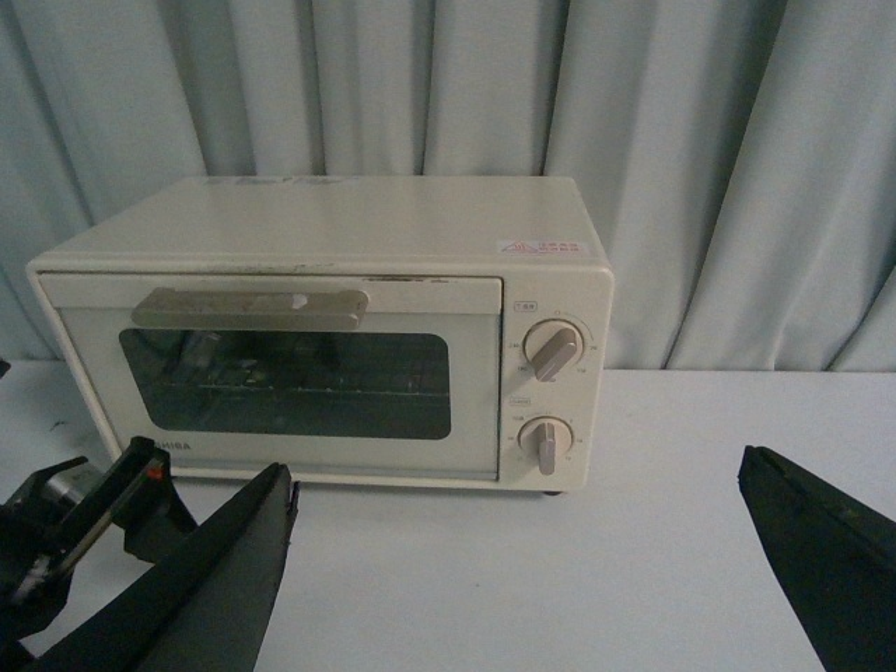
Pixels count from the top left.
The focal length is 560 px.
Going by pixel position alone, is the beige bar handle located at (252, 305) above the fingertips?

yes

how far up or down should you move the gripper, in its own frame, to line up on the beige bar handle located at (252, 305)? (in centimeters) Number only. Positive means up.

-7.0

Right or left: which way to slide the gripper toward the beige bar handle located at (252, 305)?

left

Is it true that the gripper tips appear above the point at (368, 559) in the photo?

yes

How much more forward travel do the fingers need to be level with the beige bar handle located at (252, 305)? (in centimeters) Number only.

20.8

